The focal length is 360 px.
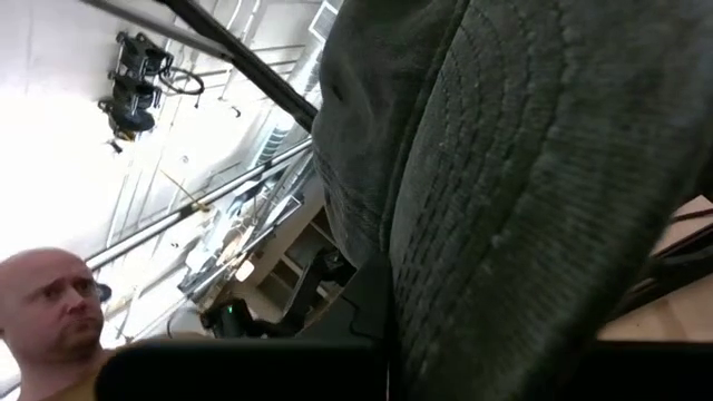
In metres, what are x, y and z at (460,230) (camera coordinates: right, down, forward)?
(0.020, 0.005, 0.069)

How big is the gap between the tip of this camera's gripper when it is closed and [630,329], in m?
0.669

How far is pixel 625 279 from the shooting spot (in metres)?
0.047

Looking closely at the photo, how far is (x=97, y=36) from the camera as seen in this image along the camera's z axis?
214.2 centimetres

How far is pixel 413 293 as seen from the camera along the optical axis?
0.076 meters

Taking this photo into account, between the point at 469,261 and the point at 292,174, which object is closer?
the point at 469,261

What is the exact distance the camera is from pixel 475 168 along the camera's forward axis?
0.229 feet

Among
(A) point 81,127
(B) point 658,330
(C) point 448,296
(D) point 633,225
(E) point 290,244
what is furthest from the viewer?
(E) point 290,244

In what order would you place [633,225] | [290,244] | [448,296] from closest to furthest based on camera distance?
[633,225] < [448,296] < [290,244]

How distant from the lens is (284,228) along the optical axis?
4898 millimetres

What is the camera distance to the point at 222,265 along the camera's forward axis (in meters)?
4.652

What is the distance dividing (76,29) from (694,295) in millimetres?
2822

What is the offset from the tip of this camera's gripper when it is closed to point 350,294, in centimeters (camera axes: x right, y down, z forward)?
(-1.2, 0.0, -3.6)

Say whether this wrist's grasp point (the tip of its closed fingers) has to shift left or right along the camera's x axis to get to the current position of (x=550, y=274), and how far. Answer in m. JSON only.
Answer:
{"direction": "right", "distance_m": 0.018}

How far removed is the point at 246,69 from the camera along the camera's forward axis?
660 mm

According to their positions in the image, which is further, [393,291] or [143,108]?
[143,108]

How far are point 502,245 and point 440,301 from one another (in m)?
0.018

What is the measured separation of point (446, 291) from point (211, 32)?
0.726 metres

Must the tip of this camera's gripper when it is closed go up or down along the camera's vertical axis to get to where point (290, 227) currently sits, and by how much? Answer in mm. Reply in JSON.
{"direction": "down", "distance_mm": 313}

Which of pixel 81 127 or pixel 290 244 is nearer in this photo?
pixel 81 127

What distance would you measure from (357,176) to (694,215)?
75.8 cm

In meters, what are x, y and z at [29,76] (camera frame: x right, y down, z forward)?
(-1.832, -0.709, 1.984)

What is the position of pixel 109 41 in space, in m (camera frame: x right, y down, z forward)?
(-1.560, -1.016, 2.232)

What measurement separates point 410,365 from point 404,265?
0.072ft

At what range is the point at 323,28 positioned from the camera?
3.785 metres

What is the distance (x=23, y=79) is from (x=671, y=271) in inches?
112.39

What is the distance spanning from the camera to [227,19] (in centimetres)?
290.4
